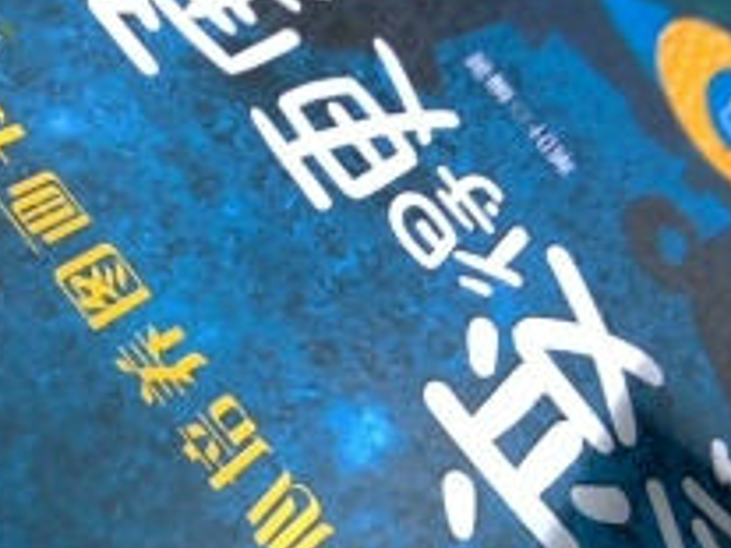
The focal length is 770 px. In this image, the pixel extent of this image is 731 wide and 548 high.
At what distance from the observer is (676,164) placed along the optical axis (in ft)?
0.426

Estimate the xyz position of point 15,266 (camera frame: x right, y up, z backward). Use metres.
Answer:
(-0.033, 0.001, -0.069)

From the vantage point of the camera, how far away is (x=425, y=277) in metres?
0.091

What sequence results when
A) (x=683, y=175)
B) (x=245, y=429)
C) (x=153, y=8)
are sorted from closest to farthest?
(x=245, y=429) < (x=153, y=8) < (x=683, y=175)

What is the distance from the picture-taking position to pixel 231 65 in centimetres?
9.3

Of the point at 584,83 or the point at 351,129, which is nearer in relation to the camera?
the point at 351,129

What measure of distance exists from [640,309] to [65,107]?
7.6 centimetres

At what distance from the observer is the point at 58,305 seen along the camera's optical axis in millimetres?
69

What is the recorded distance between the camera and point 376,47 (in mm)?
107

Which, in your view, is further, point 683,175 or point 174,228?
point 683,175

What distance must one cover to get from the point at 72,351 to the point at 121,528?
0.017 metres

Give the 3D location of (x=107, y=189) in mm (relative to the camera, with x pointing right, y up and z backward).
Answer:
(-27, 9, -78)

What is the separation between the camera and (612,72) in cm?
13.7

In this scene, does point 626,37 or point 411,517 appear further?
point 626,37

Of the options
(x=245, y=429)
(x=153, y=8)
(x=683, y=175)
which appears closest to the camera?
(x=245, y=429)

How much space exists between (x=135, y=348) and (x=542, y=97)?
78 millimetres

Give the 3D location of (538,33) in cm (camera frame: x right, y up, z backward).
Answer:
(2.9, 4.0, -13.2)

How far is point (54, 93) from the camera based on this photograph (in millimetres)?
80

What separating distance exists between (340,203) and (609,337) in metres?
0.038

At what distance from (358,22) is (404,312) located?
0.146 feet

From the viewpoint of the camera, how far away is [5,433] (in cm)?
6.2

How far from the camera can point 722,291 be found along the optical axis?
0.377ft

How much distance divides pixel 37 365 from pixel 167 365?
12 mm
